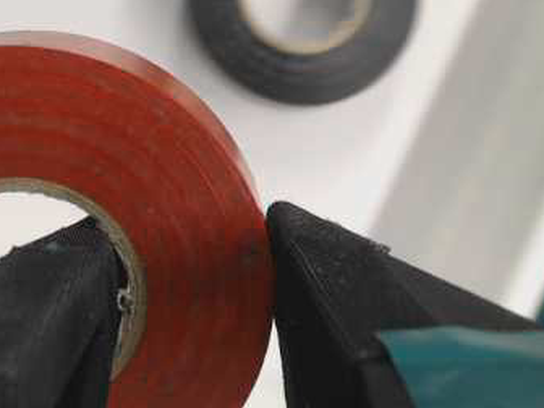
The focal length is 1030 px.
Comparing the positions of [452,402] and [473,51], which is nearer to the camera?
[452,402]

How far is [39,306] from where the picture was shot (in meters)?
0.110

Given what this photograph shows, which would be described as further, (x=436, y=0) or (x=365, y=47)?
(x=436, y=0)

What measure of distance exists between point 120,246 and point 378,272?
0.042 metres

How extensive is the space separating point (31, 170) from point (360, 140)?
18.0 centimetres

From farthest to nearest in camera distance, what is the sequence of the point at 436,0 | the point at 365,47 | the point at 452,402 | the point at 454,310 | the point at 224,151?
the point at 436,0
the point at 365,47
the point at 224,151
the point at 454,310
the point at 452,402

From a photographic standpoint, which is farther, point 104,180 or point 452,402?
point 104,180

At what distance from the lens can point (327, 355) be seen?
113 millimetres

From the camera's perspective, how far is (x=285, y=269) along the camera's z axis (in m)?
0.142

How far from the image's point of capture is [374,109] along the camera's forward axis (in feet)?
1.024

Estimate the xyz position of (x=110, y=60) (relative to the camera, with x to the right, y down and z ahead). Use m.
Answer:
(-0.022, -0.020, 0.139)

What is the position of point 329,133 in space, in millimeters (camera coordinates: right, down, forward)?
(17, -21, 310)

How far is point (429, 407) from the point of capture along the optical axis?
0.088 m

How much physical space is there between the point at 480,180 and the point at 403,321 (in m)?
0.204

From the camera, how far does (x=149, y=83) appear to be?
14.0cm

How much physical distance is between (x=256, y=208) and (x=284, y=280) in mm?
11

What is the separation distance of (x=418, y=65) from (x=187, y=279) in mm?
182

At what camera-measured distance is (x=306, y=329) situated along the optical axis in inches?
5.00

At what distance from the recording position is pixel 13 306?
0.110 metres

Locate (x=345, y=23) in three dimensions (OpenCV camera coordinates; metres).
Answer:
(0.021, -0.051, 0.294)

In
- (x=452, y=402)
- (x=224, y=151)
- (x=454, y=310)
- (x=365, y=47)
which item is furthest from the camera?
(x=365, y=47)

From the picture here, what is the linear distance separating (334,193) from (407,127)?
0.030 m

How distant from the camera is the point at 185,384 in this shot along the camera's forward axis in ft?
0.501
